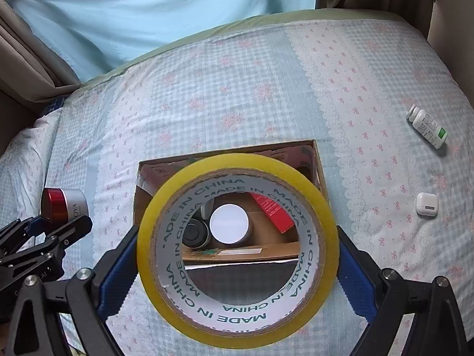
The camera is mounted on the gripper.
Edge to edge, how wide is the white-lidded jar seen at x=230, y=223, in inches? 3 in
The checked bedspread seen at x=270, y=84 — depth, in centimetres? 49 cm
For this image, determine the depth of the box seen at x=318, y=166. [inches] 12 in
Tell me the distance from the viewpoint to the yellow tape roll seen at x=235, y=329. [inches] 3 in
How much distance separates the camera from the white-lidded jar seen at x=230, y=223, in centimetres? 36 cm
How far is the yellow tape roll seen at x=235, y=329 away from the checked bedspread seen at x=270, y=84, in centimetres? 50 cm
